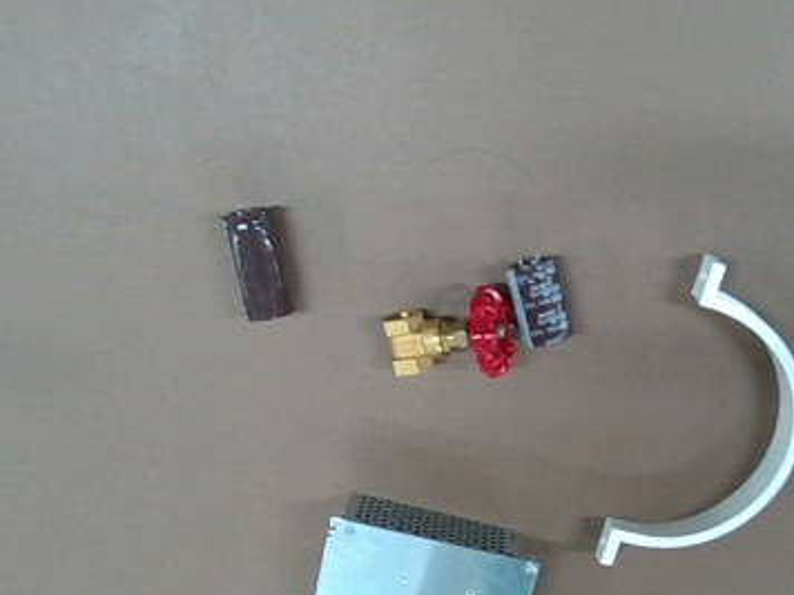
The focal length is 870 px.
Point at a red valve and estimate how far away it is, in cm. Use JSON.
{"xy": [491, 310], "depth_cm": 47.6}
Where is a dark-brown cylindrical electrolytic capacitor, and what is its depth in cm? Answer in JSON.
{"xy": [253, 228], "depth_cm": 48.0}
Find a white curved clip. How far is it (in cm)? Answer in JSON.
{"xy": [763, 484], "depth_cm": 52.5}
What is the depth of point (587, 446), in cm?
54.3
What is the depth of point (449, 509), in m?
0.559
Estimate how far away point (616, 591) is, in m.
0.575
